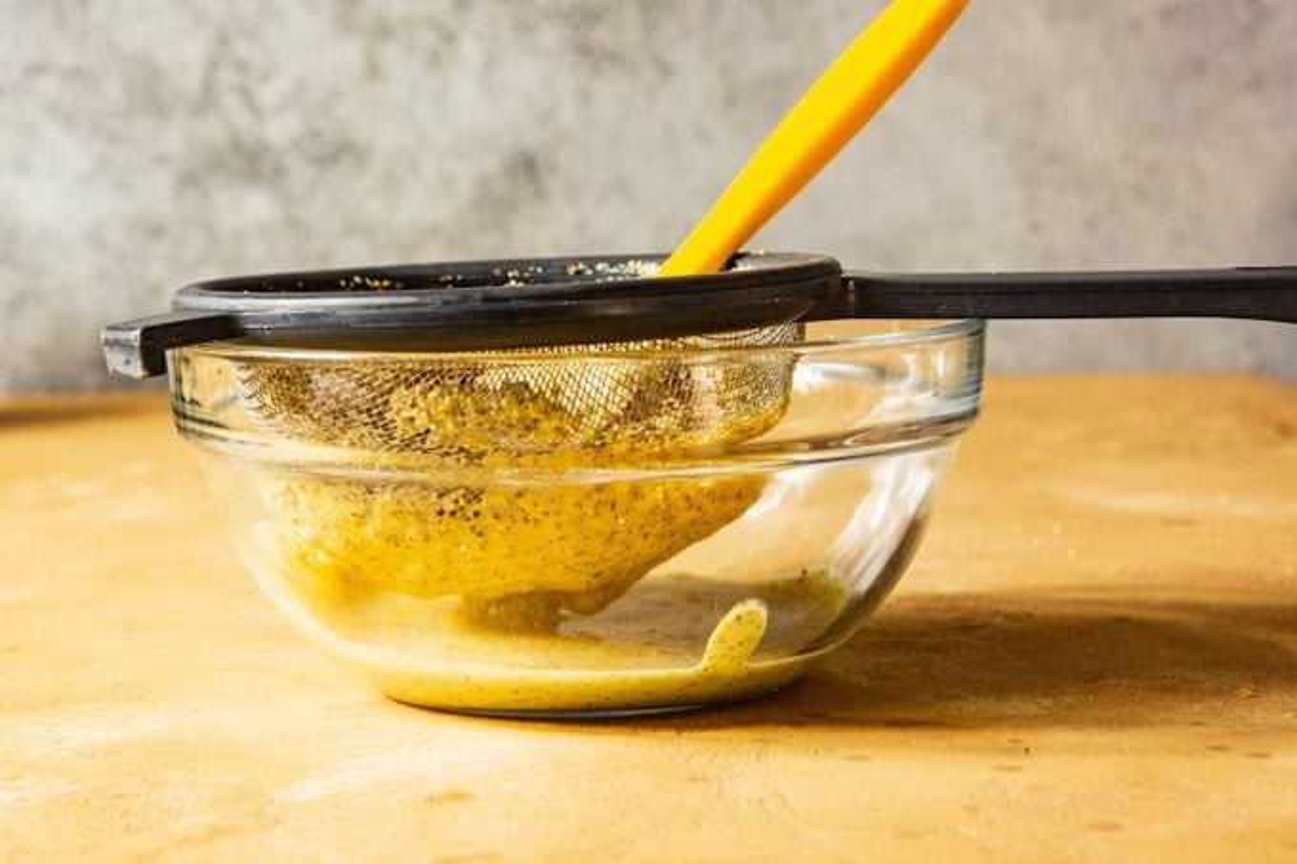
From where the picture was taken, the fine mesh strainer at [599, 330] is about 64.8 centimetres away.
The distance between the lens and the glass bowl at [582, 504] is 67.8 centimetres.
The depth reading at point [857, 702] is 71.8 centimetres.
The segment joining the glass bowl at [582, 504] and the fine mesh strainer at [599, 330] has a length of 5.3 centimetres.
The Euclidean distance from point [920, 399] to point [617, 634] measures 10.2 centimetres.
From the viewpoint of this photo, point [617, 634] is 70.9 centimetres away.
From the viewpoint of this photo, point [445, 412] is 66.9 centimetres away.
